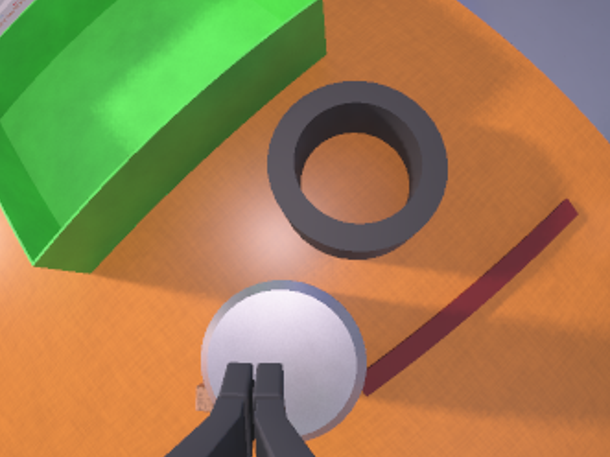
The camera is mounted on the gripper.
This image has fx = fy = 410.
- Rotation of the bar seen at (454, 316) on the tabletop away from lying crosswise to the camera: 37 degrees
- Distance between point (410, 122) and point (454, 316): 0.128 metres
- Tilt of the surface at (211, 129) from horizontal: 90 degrees
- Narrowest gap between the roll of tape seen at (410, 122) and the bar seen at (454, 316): 0.051 metres
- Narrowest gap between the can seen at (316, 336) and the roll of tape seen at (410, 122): 0.025 metres
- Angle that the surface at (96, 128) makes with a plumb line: 90 degrees
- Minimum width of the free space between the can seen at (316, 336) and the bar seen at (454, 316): 0.010 metres
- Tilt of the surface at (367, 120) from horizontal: 90 degrees
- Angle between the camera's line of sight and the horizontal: 79 degrees
